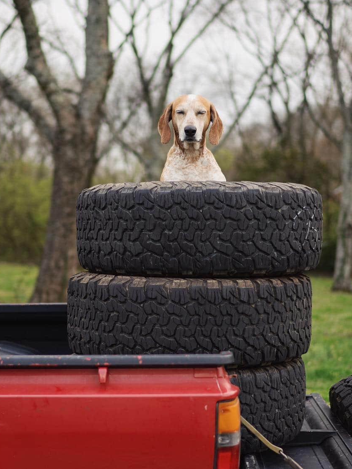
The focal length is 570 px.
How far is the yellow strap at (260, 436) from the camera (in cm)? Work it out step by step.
Opposite edges: (240, 420), (282, 454)
Actual size ≈ 20.2 cm
Size in the image = √((282 - 240)² + (454 - 420)²) = 54 px
Depth = focal length · actual size / size in the image = 570 · 20.2 / 54 = 213.2 cm
